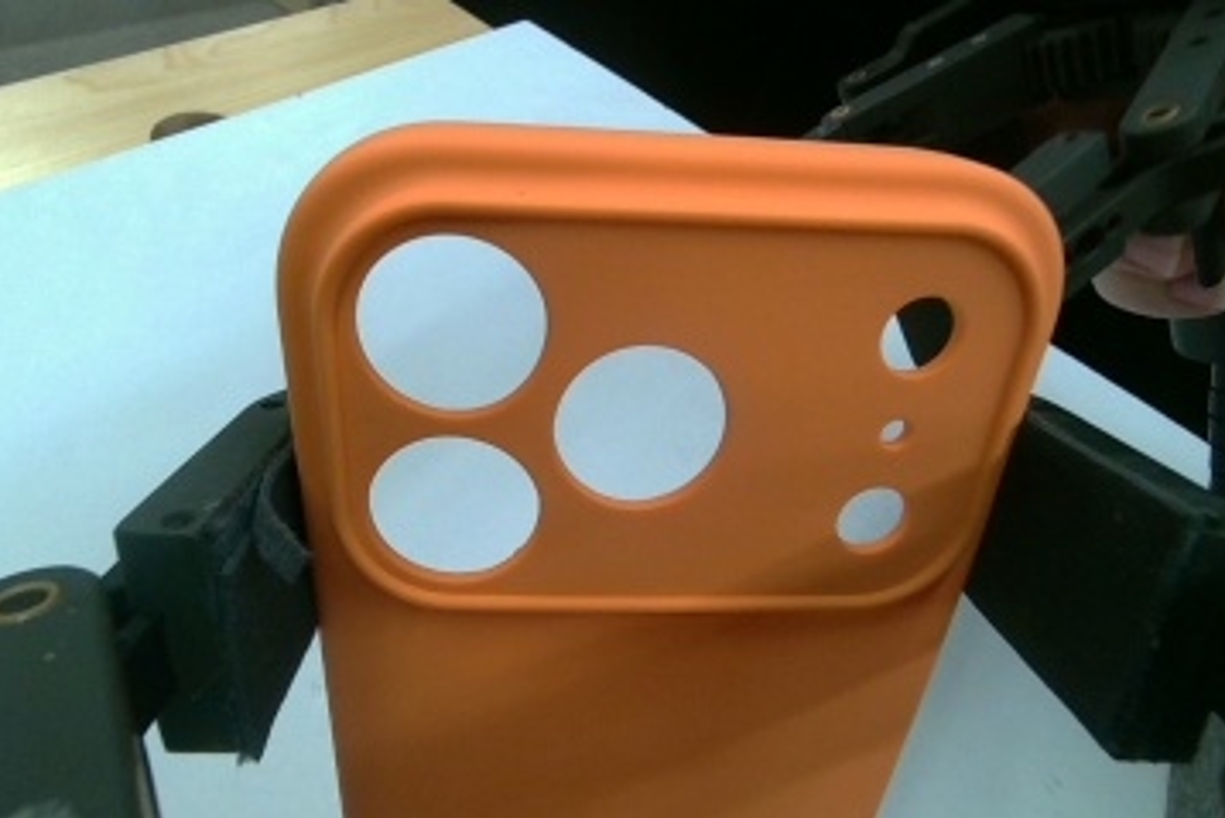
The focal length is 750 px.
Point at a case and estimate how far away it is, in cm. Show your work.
Position in the image: (658, 682)
Edge pixels: (302, 472), (1000, 472)
Size in pixels = 1000 - 302 = 698 px
True size: about 6.9 cm
Distance from the camera = focal length * true size / size in pixels = 750 * 6.9 / 698 = 7.4 cm
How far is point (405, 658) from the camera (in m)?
0.077
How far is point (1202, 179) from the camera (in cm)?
11.5
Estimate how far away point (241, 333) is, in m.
0.296
